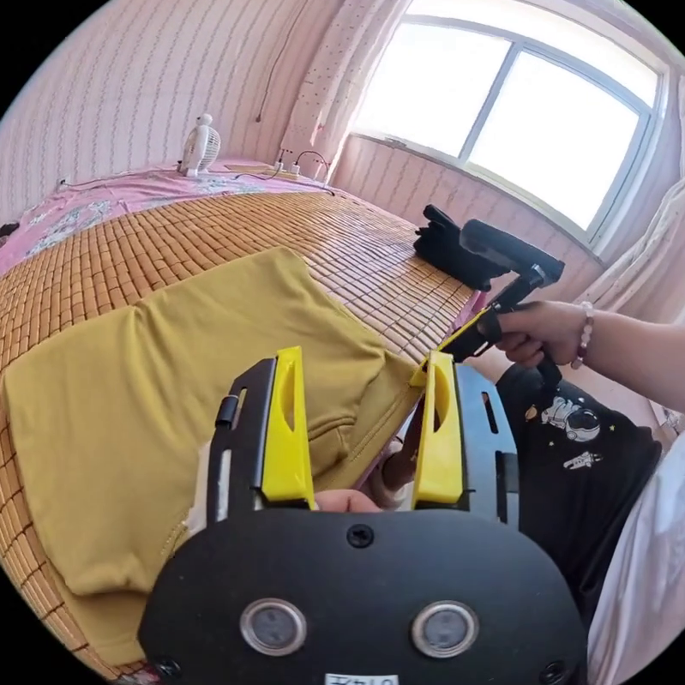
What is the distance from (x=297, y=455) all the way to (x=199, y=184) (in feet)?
3.548

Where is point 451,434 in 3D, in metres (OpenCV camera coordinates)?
(0.037, 0.031, 0.073)

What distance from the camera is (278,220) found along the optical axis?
58.8cm

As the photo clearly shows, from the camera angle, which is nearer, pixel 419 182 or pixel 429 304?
pixel 429 304

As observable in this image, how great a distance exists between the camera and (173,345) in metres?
0.223

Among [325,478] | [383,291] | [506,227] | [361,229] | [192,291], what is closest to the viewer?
[325,478]

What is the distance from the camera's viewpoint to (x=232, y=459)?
2.73 inches

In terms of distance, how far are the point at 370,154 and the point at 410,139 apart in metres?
0.308

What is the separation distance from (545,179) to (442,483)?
69.70 inches

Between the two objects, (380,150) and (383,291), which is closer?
(383,291)

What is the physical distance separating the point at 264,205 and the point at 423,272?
52.1 cm

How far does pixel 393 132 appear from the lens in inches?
52.40

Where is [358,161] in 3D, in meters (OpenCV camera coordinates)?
(0.084, -1.312, 1.469)

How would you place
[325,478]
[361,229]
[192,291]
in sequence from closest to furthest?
[325,478] < [192,291] < [361,229]

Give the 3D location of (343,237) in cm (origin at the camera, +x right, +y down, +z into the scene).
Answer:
(-0.2, -27.8, 60.6)

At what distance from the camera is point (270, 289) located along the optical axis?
0.979 feet

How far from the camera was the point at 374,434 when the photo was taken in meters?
0.221

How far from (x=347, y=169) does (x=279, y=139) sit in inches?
27.80

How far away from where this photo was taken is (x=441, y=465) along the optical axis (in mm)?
64

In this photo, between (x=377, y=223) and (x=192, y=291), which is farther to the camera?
(x=377, y=223)

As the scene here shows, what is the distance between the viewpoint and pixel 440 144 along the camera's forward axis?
4.002ft

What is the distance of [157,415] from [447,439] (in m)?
0.224

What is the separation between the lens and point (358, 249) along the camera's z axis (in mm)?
568
